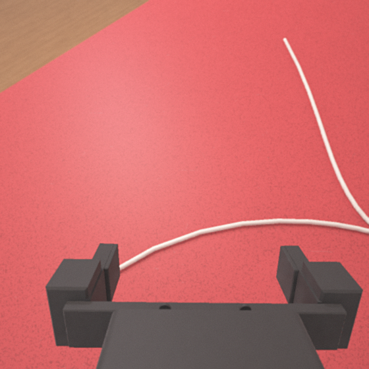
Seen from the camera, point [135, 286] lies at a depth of 299mm.
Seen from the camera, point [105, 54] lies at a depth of 521mm.
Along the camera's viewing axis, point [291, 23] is 550mm out.
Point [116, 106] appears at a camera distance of 446mm.
